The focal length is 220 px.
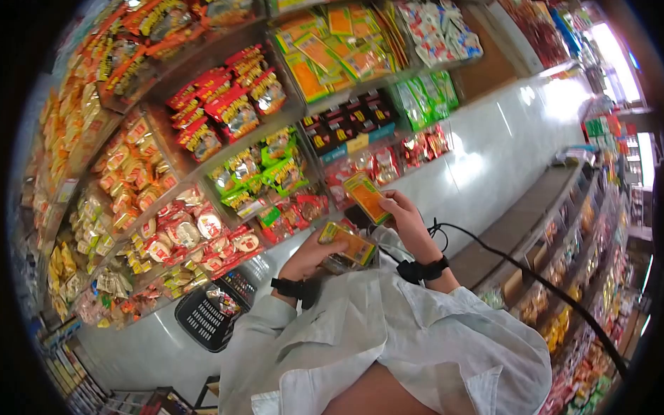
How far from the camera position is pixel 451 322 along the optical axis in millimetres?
231

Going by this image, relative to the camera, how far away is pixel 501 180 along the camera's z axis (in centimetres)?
152.0

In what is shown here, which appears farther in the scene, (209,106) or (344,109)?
(344,109)

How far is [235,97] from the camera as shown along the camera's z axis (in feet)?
1.31

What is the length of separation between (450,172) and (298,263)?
1505 millimetres

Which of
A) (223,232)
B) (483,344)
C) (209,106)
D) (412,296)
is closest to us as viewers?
(483,344)

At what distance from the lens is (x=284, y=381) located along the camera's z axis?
149mm

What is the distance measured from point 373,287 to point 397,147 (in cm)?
57.3

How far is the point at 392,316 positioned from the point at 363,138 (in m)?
0.53

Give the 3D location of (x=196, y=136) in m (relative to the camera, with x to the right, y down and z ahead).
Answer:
(-0.304, -0.160, 0.399)

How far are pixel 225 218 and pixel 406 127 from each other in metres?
0.62

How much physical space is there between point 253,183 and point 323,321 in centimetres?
43.6

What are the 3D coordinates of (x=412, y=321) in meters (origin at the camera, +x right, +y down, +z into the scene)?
(0.109, 0.154, 0.253)

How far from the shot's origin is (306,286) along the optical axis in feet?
1.45

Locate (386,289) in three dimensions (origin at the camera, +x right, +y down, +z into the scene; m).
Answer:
(0.095, 0.141, 0.349)

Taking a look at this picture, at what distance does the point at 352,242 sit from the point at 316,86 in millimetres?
332

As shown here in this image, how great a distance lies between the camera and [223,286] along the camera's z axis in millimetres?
969

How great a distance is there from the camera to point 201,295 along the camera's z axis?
1258 millimetres

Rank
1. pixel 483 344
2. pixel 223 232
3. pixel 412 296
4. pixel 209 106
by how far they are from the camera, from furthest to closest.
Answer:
pixel 223 232
pixel 209 106
pixel 412 296
pixel 483 344

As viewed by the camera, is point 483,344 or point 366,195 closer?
point 483,344

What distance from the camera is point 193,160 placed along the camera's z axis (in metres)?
0.44

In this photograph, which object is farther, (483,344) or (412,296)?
(412,296)

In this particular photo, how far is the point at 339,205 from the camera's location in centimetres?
82.9
